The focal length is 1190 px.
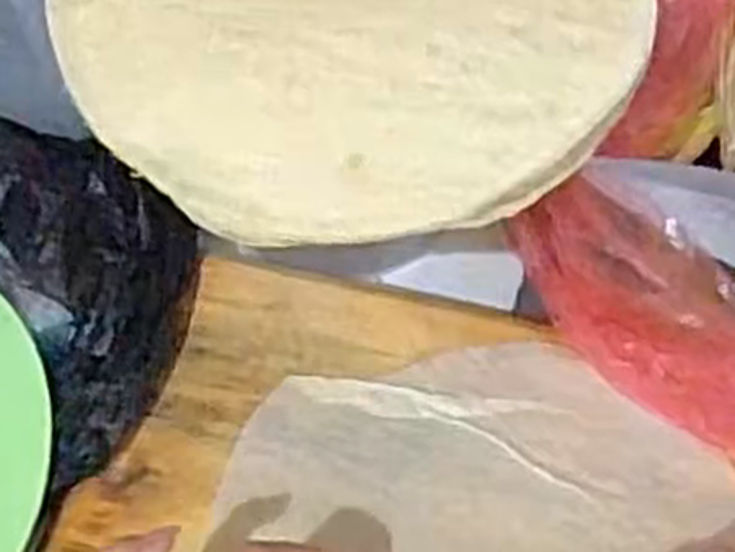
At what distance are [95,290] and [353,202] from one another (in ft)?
0.475

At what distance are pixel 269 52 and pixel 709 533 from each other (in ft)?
0.717

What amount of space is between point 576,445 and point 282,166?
6.07 inches

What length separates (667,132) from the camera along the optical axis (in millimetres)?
463

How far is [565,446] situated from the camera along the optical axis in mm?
432

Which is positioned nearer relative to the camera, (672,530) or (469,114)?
(469,114)

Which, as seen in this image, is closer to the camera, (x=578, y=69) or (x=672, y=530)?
(x=578, y=69)

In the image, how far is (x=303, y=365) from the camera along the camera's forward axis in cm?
45.8

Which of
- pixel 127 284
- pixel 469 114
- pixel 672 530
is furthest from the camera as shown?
pixel 127 284

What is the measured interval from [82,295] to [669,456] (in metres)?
0.226

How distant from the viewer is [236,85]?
375 millimetres

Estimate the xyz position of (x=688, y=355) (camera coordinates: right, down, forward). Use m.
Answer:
(0.107, 0.026, 0.400)

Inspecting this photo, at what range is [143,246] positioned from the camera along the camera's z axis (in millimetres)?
474

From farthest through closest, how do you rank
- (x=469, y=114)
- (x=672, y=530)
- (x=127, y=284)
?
(x=127, y=284) > (x=672, y=530) > (x=469, y=114)

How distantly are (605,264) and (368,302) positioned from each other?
0.343ft

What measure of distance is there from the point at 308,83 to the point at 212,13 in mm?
43

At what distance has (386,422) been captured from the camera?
0.437m

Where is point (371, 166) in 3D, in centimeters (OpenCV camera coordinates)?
(0.1, -3.3, 36.4)

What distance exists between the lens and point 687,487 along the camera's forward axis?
42.0 centimetres

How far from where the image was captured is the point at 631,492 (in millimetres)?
421

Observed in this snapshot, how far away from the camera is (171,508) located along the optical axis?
16.89 inches

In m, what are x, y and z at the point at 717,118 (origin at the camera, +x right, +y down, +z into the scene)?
(0.137, -0.062, 0.468)

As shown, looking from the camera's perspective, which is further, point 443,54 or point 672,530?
point 672,530
